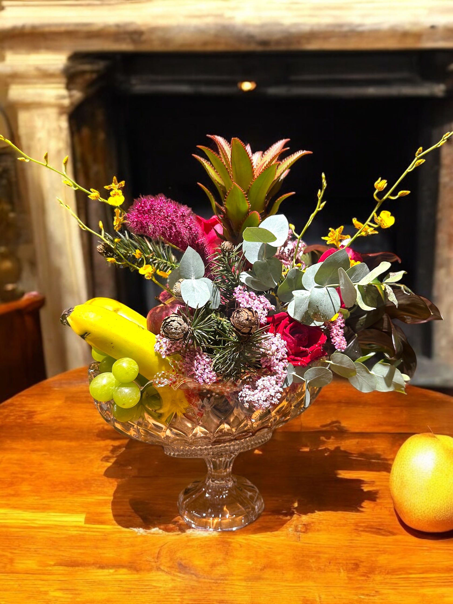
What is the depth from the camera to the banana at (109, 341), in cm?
60.5
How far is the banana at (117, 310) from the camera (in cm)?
65.3
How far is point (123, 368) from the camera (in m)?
0.584
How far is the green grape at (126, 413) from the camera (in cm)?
60.9
